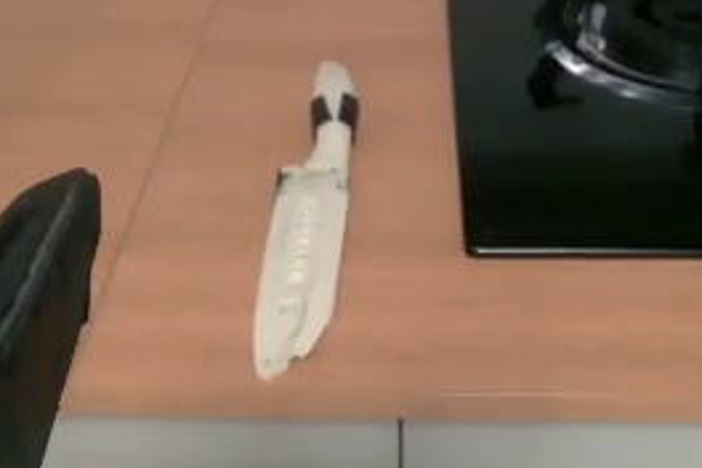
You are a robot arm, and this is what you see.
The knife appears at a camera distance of 19.2 inches.
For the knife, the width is 1.7 inches.
